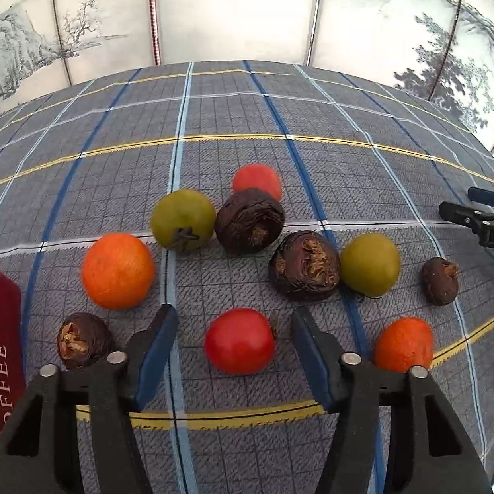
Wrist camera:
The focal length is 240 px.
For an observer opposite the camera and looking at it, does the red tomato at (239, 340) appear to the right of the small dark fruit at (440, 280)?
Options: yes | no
yes
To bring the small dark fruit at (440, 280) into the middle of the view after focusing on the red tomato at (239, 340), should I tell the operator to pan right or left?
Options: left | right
right
